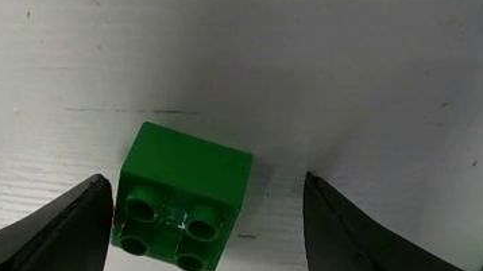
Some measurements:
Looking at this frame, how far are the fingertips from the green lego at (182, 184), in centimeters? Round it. 2 cm.
